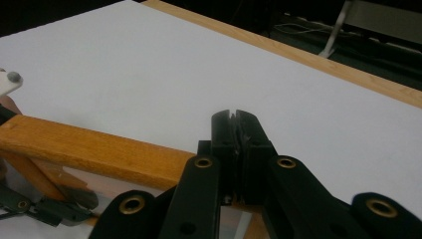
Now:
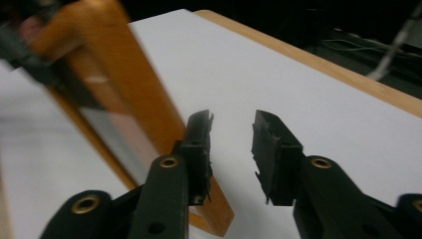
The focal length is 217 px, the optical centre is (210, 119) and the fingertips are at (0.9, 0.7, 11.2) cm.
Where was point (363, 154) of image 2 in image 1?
[322, 130]
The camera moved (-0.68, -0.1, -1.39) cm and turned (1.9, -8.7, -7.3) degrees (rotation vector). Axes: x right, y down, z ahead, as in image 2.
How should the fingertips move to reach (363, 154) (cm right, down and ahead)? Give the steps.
Match in image 1: (322, 130)
Lens distortion: small
With the camera's turn undone = (322, 130) rotated by (-1.9, 8.7, 7.3) degrees = (365, 156)
Disparity in x = 365 - 363 = 2 px, too small to triangulate
Estimated depth: about 27.9 cm
Right of the camera: about 19.9 cm
Down from the camera: about 4.6 cm
Offset = (right, down, depth) - fingertips = (19.9, 4.6, 27.9) - (0.9, 0.7, 11.2) = (19.0, 3.9, 16.7) cm
Is that point where the fingertips would close? no
